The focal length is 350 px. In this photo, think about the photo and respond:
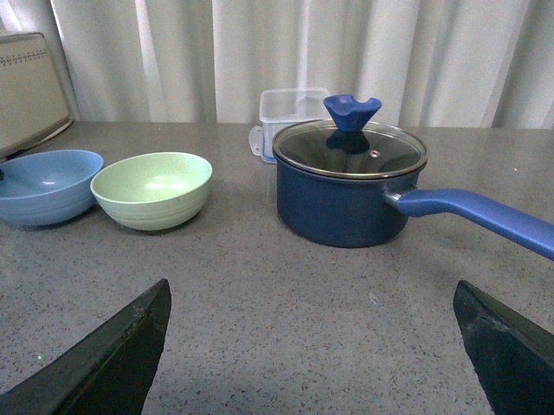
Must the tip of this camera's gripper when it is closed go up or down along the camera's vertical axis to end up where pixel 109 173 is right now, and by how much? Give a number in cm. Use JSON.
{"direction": "up", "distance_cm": 6.8}

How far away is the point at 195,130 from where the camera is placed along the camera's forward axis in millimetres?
702

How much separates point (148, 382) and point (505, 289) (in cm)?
33.5

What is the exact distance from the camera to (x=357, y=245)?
1.190 feet

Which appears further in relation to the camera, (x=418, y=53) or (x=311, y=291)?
(x=418, y=53)

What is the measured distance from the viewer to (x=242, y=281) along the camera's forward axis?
32.3cm

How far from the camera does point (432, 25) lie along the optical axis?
0.655 m

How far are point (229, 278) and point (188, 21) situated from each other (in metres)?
0.556

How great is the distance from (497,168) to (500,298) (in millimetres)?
335

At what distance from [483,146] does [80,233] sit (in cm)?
66.9

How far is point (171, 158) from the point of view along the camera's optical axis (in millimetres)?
447

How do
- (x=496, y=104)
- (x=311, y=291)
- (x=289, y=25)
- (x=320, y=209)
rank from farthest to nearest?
(x=496, y=104) → (x=289, y=25) → (x=320, y=209) → (x=311, y=291)

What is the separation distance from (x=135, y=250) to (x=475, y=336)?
1.117 feet

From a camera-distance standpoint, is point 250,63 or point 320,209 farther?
point 250,63

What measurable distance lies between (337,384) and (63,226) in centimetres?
34.9

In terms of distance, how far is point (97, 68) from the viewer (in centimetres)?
69.4

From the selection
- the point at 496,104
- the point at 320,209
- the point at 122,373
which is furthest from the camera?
the point at 496,104

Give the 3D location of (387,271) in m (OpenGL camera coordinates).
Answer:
(0.107, -0.058, -0.336)

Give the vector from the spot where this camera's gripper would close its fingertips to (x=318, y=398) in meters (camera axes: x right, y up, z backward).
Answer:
(0.019, -0.101, -0.126)

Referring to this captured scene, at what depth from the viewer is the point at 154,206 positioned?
0.350 m

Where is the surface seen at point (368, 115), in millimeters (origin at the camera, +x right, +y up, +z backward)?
(92, 98, -350)

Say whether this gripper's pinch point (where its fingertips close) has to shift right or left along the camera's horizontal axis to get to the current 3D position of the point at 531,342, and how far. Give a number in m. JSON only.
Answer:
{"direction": "right", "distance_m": 0.046}

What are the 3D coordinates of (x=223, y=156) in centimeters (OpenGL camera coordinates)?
(-9.1, 9.5, -58.8)

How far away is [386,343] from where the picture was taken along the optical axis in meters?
0.263

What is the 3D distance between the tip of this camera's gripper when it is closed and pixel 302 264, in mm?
246

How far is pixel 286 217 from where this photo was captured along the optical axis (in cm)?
39.4

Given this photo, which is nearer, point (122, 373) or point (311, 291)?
point (122, 373)
